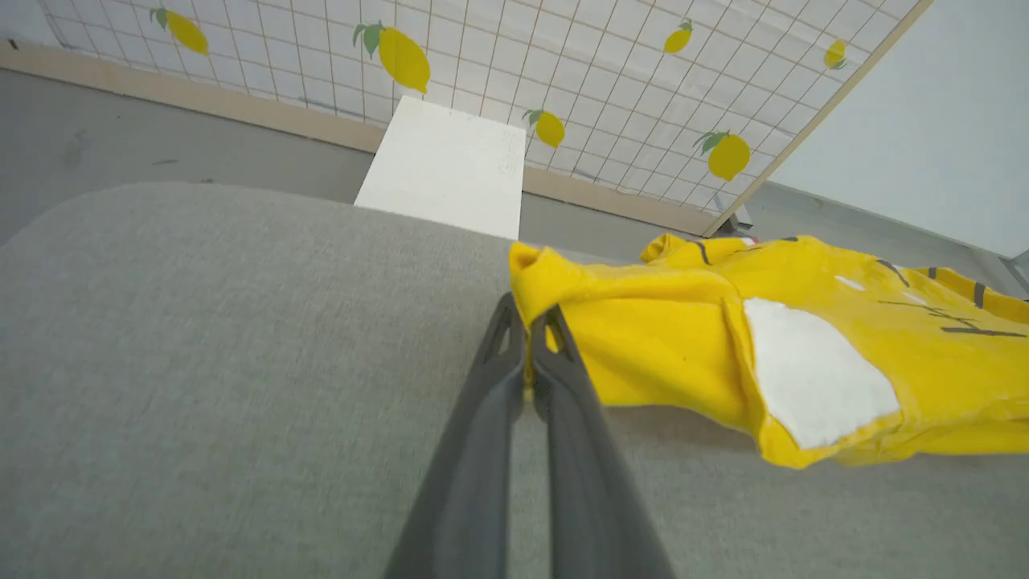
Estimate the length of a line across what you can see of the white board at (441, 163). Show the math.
True size ≈ 22.2 cm
Opposite edges: (378, 150), (521, 181)
Apparent size = sqrt((521 - 378)^2 + (181 - 150)^2) = 146 px
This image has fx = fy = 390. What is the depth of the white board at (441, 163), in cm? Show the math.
Distance from the camera = focal length * true size / apparent size = 390 * 22.2 / 146 = 59.3 cm
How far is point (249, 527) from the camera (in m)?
0.132
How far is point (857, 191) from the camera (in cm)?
103.1
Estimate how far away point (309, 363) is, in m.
0.171
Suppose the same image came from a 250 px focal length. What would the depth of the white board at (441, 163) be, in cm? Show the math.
Distance from the camera = focal length * true size / apparent size = 250 * 22.2 / 146 = 38.0 cm
